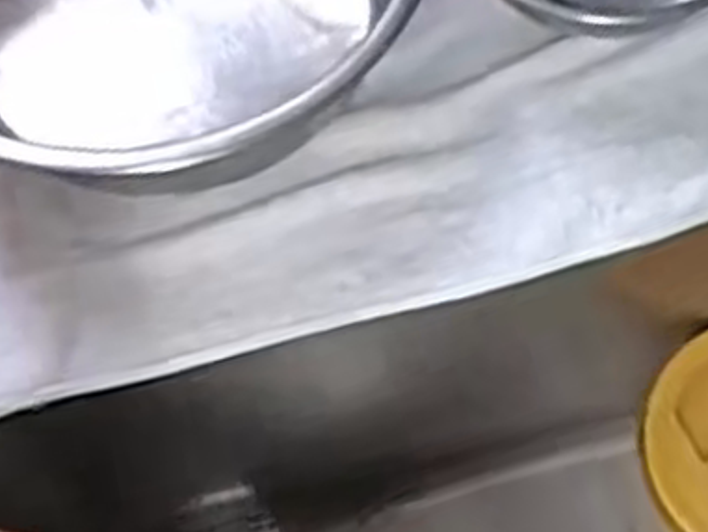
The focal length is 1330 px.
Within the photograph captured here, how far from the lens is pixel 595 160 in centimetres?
59.7

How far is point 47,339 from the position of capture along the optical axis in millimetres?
595

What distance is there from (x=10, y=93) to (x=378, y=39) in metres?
0.208

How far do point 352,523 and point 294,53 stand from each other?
0.353 metres

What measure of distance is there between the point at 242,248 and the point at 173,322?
4.4 cm

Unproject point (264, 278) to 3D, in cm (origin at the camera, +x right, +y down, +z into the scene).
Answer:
(-3.9, 0.5, 59.8)

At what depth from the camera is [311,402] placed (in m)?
0.833

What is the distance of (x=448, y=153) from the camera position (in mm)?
611

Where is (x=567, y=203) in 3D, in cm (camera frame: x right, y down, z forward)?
(9.6, -2.8, 59.3)

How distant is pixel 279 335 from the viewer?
0.592m

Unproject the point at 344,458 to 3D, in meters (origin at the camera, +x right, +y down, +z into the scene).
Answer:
(-0.005, 0.121, 0.851)

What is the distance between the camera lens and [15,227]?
0.616 metres

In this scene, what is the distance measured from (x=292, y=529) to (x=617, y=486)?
8.24 inches

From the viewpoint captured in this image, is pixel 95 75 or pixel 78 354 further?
pixel 95 75

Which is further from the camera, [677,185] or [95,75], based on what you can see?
[95,75]

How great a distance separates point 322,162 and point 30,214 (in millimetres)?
132

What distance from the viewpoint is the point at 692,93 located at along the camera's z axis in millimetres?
603

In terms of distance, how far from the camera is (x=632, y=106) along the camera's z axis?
603mm

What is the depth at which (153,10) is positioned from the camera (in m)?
0.671

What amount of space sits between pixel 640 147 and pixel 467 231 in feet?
0.287
